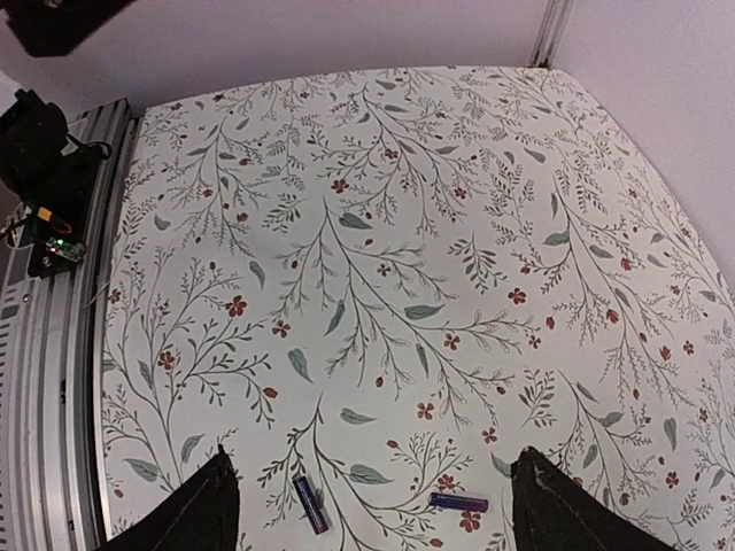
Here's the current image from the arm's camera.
[request] What 3D move, in the hand's own frame, puts the fingertips on the purple battery near (440, 499)? Round it. Don't use digits.
[reply] right by five centimetres, down by sixteen centimetres, forward by nine centimetres
[request] In this image, how far are the gripper's fingertips from the floral cloth near (394, 278)? Round it. Don't use digits.
[reply] twenty-six centimetres
